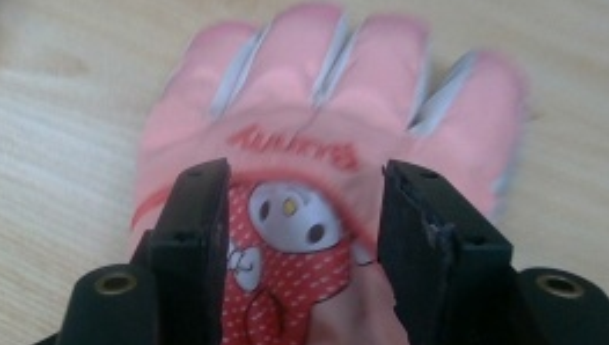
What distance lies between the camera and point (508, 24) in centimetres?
22.8

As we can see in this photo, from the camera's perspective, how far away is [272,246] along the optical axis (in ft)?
0.358

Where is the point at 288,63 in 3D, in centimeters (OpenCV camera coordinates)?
(-0.6, -3.4, 16.1)

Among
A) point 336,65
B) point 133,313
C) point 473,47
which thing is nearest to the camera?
point 133,313

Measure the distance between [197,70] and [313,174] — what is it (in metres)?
0.068

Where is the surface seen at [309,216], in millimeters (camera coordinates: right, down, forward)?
(1, 10, 112)

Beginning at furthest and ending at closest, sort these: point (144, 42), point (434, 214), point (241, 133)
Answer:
point (144, 42)
point (241, 133)
point (434, 214)

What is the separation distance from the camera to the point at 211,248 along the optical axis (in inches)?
3.00

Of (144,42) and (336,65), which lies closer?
(336,65)

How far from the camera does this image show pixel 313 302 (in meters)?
0.102

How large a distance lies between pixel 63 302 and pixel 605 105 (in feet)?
0.716

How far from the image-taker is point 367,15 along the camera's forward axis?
214 millimetres

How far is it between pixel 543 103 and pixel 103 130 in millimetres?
171

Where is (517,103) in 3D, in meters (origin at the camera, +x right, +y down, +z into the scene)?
(0.072, -0.024, 0.178)

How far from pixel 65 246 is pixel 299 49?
0.315ft

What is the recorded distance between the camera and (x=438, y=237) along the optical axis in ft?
0.256

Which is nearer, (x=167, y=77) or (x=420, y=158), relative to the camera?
(x=420, y=158)

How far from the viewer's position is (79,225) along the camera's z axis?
15.1 centimetres

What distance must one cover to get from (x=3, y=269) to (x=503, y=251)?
13.6 centimetres

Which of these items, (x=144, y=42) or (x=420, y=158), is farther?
(x=144, y=42)

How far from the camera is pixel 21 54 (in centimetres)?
17.3

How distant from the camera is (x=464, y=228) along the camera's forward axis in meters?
0.077

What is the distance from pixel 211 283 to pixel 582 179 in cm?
17.1
